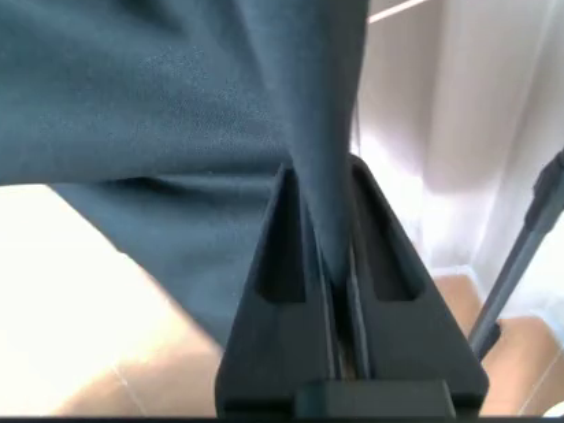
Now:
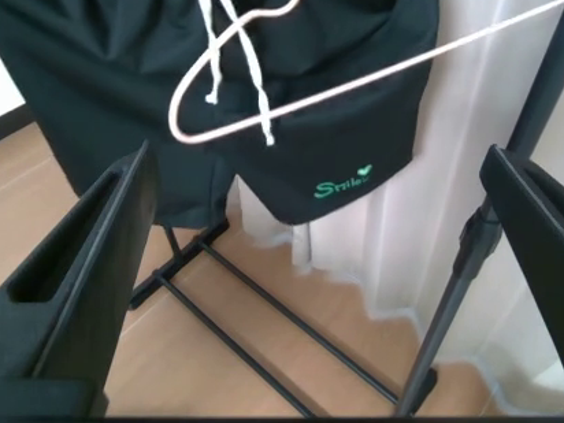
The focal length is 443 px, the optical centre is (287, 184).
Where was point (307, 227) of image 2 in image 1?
hidden
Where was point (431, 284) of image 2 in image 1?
[495, 236]
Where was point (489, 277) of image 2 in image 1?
[560, 228]
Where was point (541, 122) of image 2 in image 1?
out of view
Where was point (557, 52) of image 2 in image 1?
out of view
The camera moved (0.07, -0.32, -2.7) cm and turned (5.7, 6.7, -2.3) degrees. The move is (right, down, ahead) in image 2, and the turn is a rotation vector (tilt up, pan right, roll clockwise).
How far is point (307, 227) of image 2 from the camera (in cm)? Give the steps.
Same point in image 1: hidden, so can't triangulate
Estimated depth ≈ 123.8 cm
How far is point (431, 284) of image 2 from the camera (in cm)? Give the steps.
Same point in image 1: (495, 236)
Lens distortion: small
Corrected for the turn = (495, 236) rotated by (-5.7, -6.7, 2.3) degrees = (435, 285)
Parallax in x = 435 - 431 = 4 px, too small to triangulate
Estimated depth ≈ 113.8 cm
